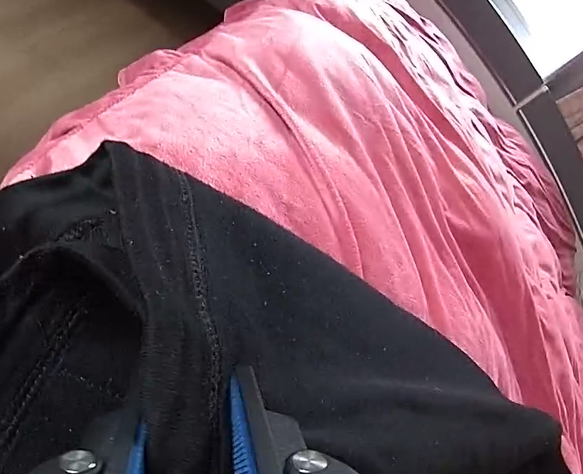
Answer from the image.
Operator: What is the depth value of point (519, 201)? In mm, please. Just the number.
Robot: 1164
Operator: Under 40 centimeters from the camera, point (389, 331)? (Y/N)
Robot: Y.
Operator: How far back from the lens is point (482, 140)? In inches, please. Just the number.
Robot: 38.0
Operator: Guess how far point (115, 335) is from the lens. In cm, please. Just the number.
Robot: 11.5
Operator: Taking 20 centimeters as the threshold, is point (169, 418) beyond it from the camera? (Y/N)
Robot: N.
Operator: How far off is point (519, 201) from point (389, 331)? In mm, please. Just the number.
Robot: 1208
